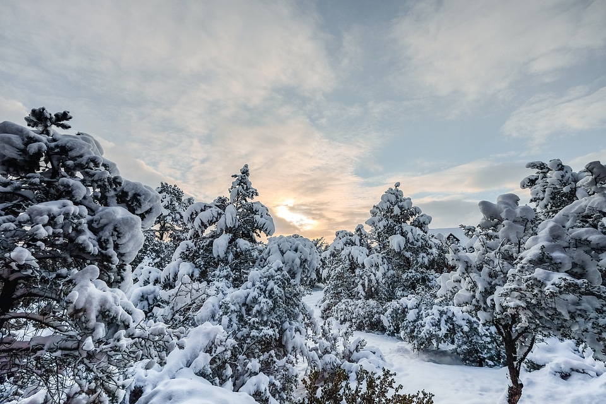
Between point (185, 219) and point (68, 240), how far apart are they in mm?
6207

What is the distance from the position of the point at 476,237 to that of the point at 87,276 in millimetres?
6376

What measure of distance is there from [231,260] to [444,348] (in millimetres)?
8346

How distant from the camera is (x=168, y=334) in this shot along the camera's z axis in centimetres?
318

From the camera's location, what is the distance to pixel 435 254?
15180 mm

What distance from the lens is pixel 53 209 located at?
8.60 feet

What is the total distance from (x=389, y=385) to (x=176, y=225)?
2138 centimetres

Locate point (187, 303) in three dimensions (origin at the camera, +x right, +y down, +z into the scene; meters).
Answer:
(-3.06, 2.69, 7.14)

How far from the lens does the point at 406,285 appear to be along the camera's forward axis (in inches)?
582

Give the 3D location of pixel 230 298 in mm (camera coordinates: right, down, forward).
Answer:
(-1764, 2365, 6594)

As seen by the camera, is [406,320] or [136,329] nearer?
[136,329]

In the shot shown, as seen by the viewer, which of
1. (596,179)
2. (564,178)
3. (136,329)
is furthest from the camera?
(564,178)

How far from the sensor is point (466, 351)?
895 centimetres

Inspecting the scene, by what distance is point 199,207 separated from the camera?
888cm

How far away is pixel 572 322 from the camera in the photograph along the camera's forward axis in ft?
11.7

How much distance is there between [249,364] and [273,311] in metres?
1.26

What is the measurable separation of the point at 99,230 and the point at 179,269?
5.44 meters

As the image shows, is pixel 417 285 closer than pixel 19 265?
No

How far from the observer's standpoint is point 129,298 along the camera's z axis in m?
6.92

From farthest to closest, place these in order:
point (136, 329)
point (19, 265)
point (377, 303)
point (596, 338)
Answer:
point (377, 303)
point (596, 338)
point (136, 329)
point (19, 265)

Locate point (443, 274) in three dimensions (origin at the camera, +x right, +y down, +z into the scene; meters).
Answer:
(2.90, 1.51, 5.59)

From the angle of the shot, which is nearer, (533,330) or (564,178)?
(533,330)

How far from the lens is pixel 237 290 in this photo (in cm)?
721
